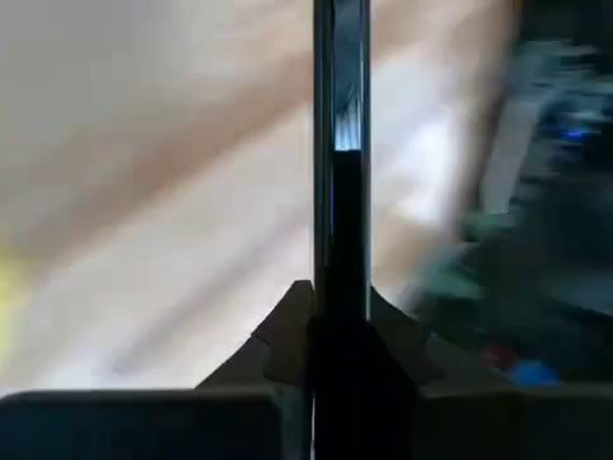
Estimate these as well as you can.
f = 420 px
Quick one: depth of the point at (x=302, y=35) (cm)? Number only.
20.4
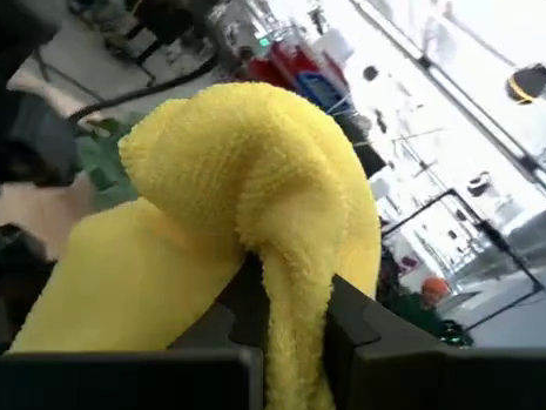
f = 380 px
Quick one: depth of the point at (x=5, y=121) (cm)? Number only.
18.2
